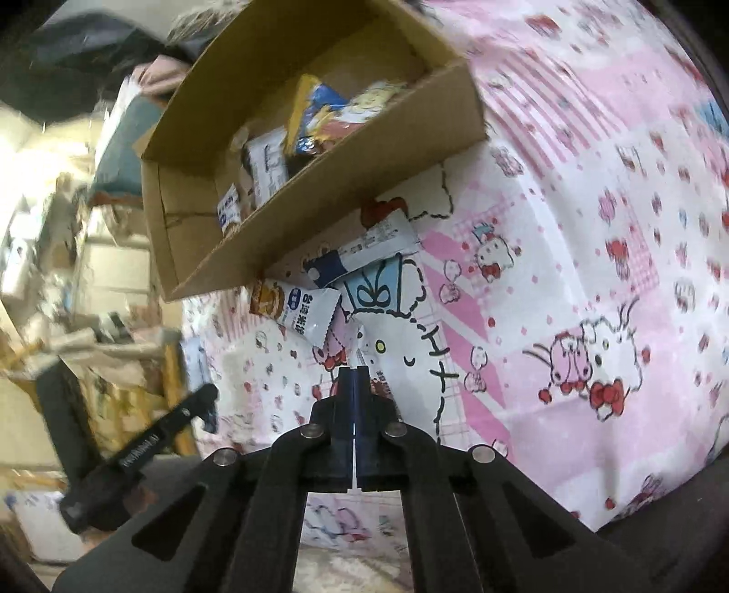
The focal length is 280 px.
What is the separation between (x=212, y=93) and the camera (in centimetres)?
19.4

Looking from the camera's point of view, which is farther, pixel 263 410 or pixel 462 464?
pixel 263 410

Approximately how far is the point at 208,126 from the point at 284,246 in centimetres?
18.0

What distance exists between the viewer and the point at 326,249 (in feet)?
0.759

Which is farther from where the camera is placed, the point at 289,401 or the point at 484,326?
the point at 289,401

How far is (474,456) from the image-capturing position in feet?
0.211

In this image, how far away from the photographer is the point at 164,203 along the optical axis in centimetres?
24.1

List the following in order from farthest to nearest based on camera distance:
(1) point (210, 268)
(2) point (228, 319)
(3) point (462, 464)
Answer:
(2) point (228, 319)
(1) point (210, 268)
(3) point (462, 464)

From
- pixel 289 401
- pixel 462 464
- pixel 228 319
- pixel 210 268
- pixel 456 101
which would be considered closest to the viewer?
pixel 462 464

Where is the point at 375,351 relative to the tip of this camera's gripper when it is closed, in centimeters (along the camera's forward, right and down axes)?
(6.3, 1.4, -0.3)

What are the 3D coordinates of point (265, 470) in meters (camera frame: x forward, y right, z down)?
(0.062, -0.023, 0.044)

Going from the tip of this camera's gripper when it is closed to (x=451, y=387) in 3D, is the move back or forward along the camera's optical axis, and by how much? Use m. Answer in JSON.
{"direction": "forward", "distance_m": 0.027}

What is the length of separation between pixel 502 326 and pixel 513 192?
81 millimetres

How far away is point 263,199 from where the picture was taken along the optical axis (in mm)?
227

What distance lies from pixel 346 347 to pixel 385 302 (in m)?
0.046

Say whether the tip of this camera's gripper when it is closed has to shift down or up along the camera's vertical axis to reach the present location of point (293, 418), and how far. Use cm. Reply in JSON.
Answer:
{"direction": "down", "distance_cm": 6.5}

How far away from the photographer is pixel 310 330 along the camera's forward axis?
20.9cm

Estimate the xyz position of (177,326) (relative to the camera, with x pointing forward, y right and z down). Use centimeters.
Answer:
(168.5, -122.6, 16.3)

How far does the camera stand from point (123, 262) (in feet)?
6.560

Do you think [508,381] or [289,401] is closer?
[508,381]

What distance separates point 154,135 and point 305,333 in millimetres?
268

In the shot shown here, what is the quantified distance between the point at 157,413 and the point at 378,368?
1900 mm

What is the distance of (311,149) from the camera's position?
7.24 inches

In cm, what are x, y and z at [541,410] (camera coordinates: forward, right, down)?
(11.5, 9.9, 5.6)

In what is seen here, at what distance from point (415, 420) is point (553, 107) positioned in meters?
0.224

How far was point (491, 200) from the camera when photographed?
0.150 metres

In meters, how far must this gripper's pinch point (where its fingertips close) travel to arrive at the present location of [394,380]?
0.059
